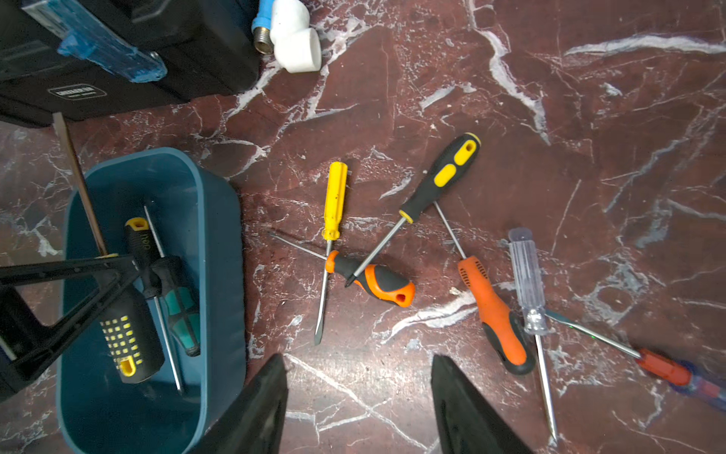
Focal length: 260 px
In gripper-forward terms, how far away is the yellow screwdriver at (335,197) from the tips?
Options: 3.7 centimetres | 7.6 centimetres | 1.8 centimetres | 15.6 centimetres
15.6 centimetres
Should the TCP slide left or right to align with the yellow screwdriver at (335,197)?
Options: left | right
left
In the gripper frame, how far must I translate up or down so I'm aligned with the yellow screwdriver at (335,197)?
up: 0.3 centimetres
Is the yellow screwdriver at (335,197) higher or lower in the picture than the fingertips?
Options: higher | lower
higher
